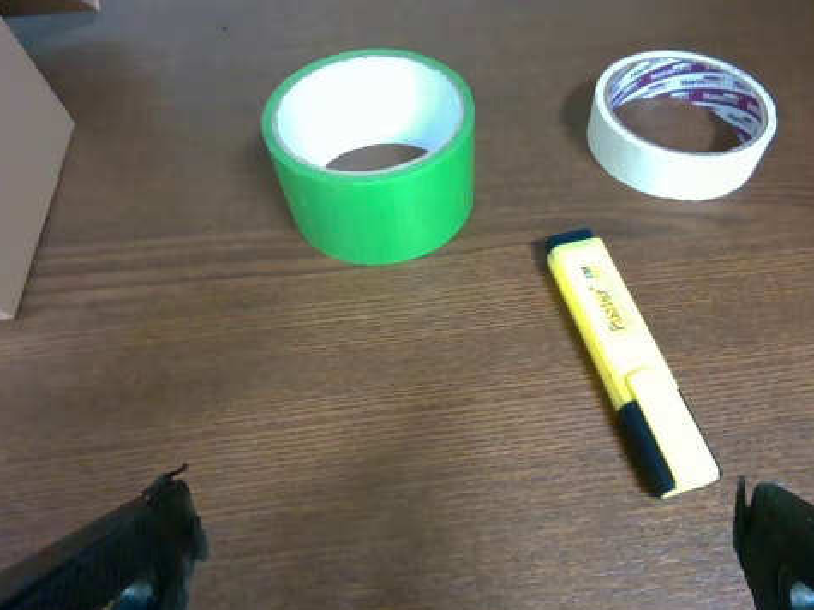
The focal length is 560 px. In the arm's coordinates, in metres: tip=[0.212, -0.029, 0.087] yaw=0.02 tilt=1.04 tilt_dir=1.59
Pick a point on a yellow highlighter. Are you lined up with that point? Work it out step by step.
Yellow highlighter: pixel (669, 448)
Going straight down, the gripper lands at: (469, 594)
Offset right in the picture ≈ 0.067 m
Offset up in the picture ≈ 0.044 m
Picture right, in the arm's axes = (cos(yaw), sin(yaw)) = (cos(0.02), sin(0.02)) = (1.000, 0.020)
Picture up, in the arm's axes = (-sin(yaw), cos(yaw)) = (-0.020, 1.000)
Move = offset right * picture right + offset up * picture up = 0.067 * (1.000, 0.020) + 0.044 * (-0.020, 1.000) = (0.066, 0.045) m
Target = tip + move = (0.212, -0.029) + (0.066, 0.045) = (0.278, 0.016) m
Length of the move = sqrt(0.066^2 + 0.045^2) = 0.080 m
Lined up (within 0.02 m)? 0.080 >= 0.02, so no
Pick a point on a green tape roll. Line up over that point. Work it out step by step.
Green tape roll: pixel (367, 96)
Going straight down, the gripper lands at: (469, 594)
Offset right in the picture ≈ -0.054 m
Offset up in the picture ≈ 0.214 m
Picture right, in the arm's axes = (cos(yaw), sin(yaw)) = (cos(0.02), sin(0.02)) = (1.000, 0.020)
Picture up, in the arm's axes = (-sin(yaw), cos(yaw)) = (-0.020, 1.000)
Move = offset right * picture right + offset up * picture up = -0.054 * (1.000, 0.020) + 0.214 * (-0.020, 1.000) = (-0.058, 0.213) m
Target = tip + move = (0.212, -0.029) + (-0.058, 0.213) = (0.154, 0.184) m
Length of the move = sqrt((-0.058)^2 + 0.213^2) = 0.221 m
Already lined up (within 0.02 m)? 0.221 >= 0.02, so no
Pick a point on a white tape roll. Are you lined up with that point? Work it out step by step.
White tape roll: pixel (691, 177)
Going straight down, the gripper lands at: (469, 594)
Offset right in the picture ≈ 0.103 m
Offset up in the picture ≈ 0.176 m
Picture right, in the arm's axes = (cos(yaw), sin(yaw)) = (cos(0.02), sin(0.02)) = (1.000, 0.020)
Picture up, in the arm's axes = (-sin(yaw), cos(yaw)) = (-0.020, 1.000)
Move = offset right * picture right + offset up * picture up = 0.103 * (1.000, 0.020) + 0.176 * (-0.020, 1.000) = (0.099, 0.178) m
Target = tip + move = (0.212, -0.029) + (0.099, 0.178) = (0.311, 0.149) m
Length of the move = sqrt(0.099^2 + 0.178^2) = 0.204 m
Lined up (within 0.02 m)? 0.204 >= 0.02, so no
